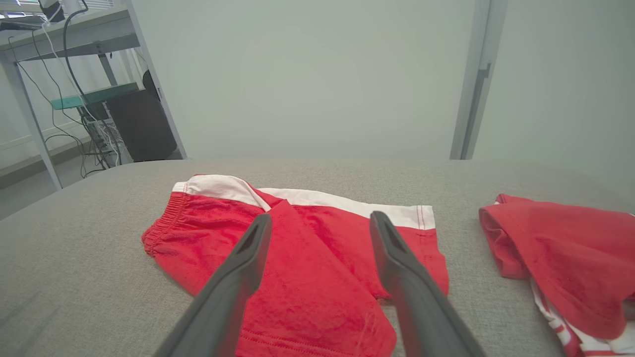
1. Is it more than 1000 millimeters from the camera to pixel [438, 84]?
No.
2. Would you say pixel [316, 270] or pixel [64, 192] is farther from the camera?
Looks like pixel [64, 192].
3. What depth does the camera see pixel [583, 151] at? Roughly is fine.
Roughly 637 millimeters.
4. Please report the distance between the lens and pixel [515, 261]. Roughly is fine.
211 millimeters or so.
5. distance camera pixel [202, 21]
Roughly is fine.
Pixel [202, 21] sits about 706 millimeters away.
